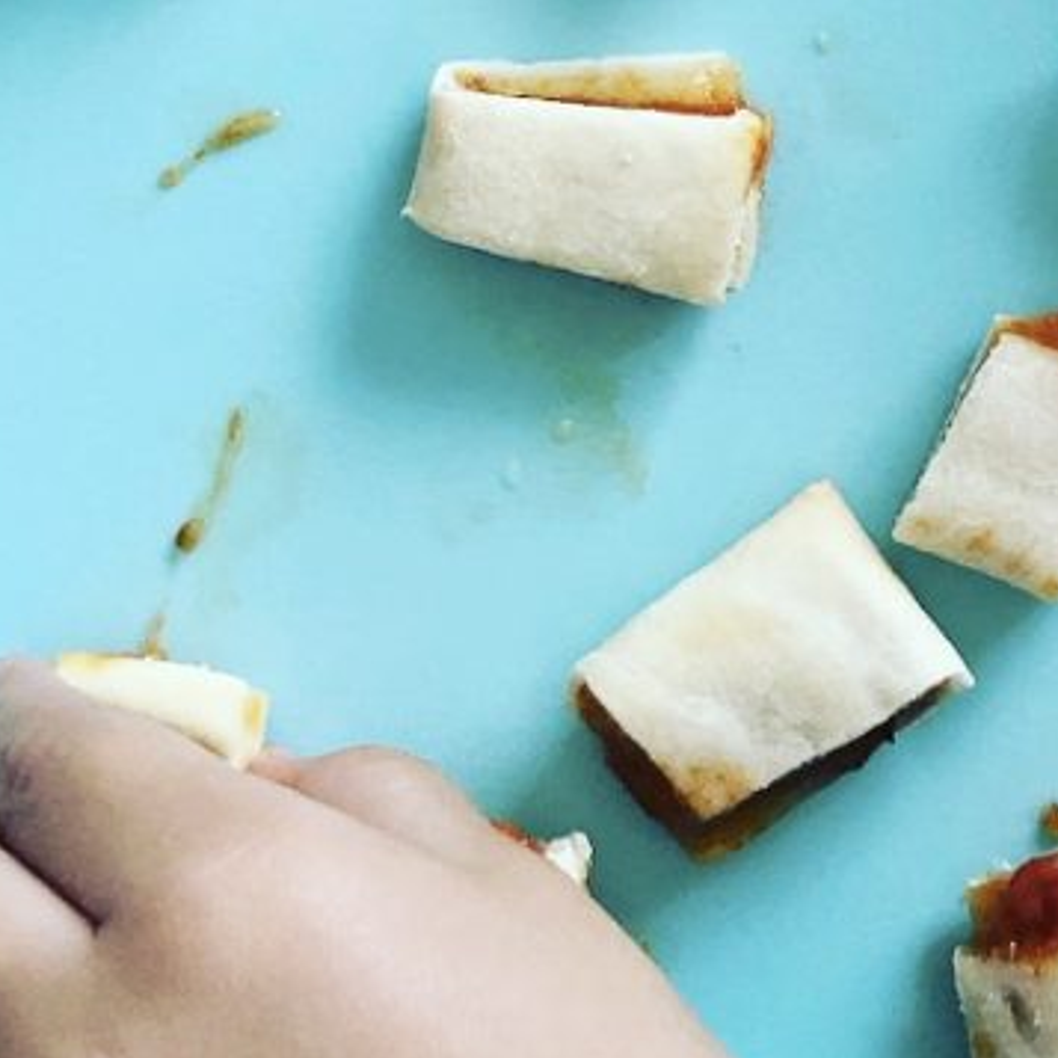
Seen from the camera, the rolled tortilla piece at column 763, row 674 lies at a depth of thirty-four centimetres.
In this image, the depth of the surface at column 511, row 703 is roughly thirty-four centimetres.
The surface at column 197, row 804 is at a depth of thirty-two centimetres.
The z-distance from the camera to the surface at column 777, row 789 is thirty-four centimetres.
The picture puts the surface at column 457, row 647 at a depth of thirty-four centimetres.
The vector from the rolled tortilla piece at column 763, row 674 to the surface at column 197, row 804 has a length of four centimetres.
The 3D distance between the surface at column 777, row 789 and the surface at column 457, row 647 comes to three centimetres.
